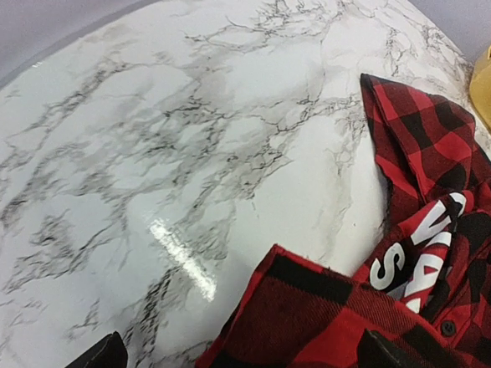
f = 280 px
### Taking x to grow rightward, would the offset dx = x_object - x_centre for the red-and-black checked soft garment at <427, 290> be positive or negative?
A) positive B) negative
A)

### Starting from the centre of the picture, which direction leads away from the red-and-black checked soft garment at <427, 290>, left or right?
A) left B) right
A)

